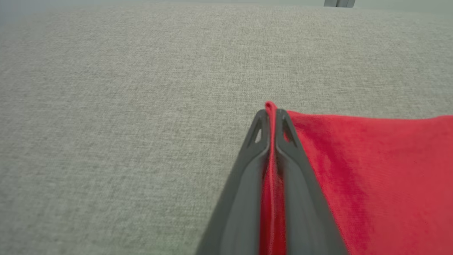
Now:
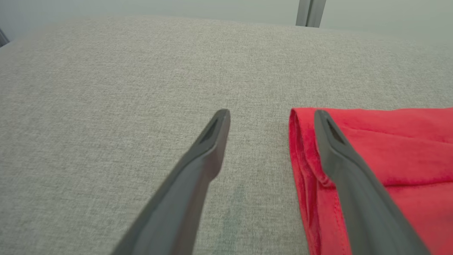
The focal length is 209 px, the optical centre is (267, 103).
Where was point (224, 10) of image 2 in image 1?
out of view
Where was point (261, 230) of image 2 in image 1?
out of view
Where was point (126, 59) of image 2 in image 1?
[85, 93]
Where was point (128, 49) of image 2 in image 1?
[93, 70]
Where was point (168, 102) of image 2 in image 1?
[152, 203]
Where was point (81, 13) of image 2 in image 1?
[66, 1]
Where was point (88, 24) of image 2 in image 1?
[47, 24]
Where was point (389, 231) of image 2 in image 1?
on the gripper
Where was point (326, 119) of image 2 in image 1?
moved
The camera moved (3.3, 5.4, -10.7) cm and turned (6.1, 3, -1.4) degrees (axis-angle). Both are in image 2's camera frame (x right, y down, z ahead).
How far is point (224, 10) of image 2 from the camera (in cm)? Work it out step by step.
Match in image 1: out of view, so can't triangulate
Depth by eye ~ 62.1 cm
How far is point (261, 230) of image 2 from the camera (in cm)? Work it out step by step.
Match in image 1: out of view, so can't triangulate
Depth by eye ~ 12.6 cm
